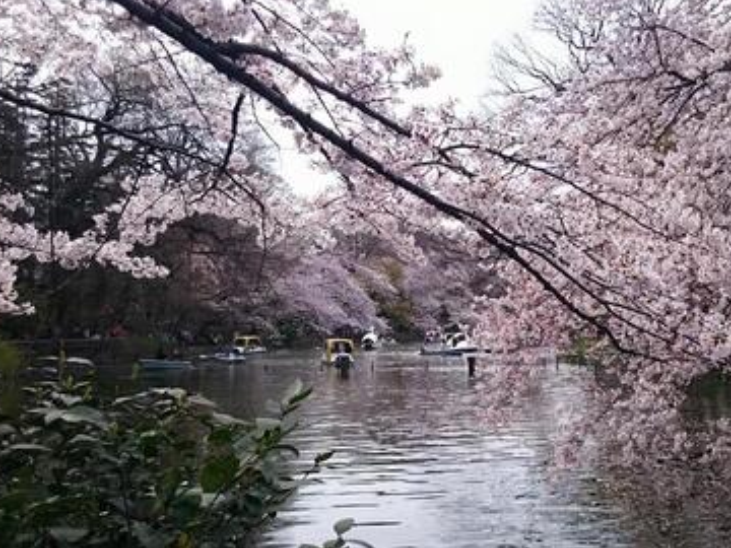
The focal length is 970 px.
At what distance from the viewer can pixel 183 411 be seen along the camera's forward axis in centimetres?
308

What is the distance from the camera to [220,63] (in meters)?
3.28

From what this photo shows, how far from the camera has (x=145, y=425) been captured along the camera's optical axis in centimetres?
311

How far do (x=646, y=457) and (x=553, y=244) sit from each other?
5510mm

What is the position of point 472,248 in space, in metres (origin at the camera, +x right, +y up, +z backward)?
(0.55, 0.13, -4.99)

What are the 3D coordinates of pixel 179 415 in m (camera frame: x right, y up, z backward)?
(-0.57, -0.44, -3.08)

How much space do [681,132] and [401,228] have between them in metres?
4.44

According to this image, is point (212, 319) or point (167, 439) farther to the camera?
point (212, 319)

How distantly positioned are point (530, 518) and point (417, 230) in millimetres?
6207

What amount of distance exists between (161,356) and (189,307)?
2.40m

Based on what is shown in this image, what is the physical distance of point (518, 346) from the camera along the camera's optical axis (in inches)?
334

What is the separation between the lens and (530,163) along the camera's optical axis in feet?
13.2

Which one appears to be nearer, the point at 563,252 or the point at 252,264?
the point at 563,252

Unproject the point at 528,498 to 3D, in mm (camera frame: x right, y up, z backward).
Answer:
(1881, -2588, -11077)

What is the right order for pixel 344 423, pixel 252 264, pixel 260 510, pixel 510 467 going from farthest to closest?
pixel 252 264
pixel 344 423
pixel 510 467
pixel 260 510

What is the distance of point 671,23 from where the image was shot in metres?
8.38

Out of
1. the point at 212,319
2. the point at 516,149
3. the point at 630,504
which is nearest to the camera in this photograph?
the point at 516,149

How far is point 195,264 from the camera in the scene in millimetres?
36684

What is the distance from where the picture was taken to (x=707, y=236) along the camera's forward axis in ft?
21.0

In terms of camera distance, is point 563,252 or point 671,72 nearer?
point 563,252

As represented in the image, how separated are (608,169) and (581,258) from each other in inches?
32.5

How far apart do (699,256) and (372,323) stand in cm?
4414

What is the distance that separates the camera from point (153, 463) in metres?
2.77
